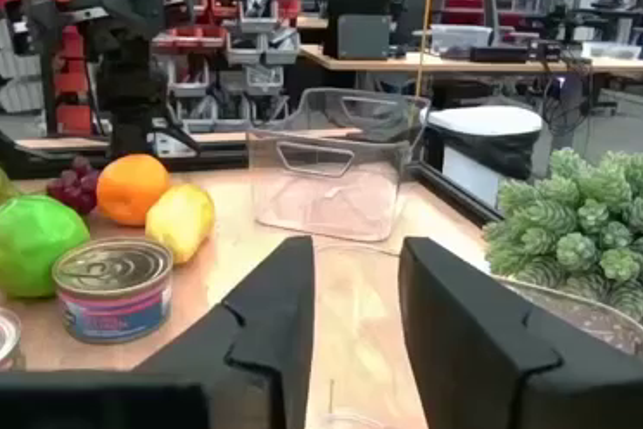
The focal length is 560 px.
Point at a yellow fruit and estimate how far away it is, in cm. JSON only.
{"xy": [184, 211], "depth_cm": 51.6}
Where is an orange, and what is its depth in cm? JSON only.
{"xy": [133, 182], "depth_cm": 55.8}
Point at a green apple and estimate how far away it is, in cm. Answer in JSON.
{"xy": [33, 227], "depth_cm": 42.3}
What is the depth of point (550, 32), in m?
3.235
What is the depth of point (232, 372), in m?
0.058
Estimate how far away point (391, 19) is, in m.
2.483
